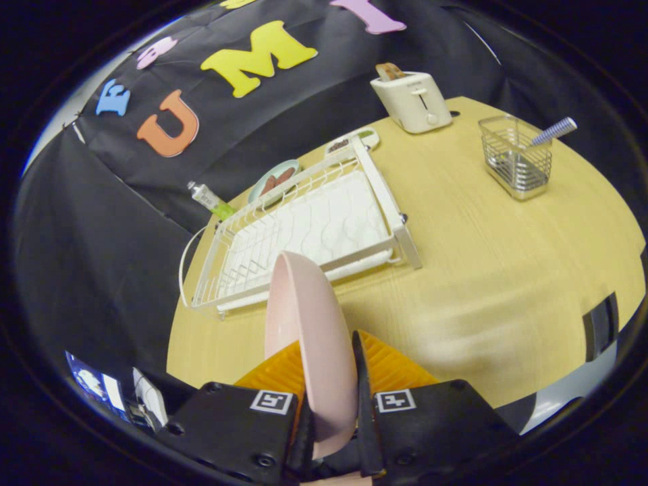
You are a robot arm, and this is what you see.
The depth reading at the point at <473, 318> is 17 cm.
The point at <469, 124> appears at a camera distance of 32 cm.
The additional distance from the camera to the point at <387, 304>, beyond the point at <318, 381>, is 16 cm.
